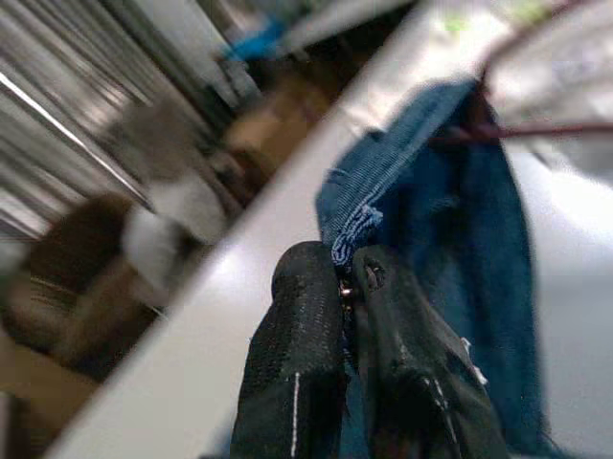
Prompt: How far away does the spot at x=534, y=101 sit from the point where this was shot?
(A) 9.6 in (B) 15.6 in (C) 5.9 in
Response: B

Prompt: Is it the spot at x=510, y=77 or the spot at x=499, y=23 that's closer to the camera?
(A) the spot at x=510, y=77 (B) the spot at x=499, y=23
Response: A

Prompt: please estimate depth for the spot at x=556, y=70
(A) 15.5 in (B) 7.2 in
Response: A

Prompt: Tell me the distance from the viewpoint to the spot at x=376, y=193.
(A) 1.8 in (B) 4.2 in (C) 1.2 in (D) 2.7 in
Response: B

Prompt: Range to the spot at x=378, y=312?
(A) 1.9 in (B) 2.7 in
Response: B

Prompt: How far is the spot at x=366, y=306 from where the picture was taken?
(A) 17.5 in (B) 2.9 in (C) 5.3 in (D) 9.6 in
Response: B

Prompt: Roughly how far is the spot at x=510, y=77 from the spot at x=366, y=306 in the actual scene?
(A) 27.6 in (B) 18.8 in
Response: B

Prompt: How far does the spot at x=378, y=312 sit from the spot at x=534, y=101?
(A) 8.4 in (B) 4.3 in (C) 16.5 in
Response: C

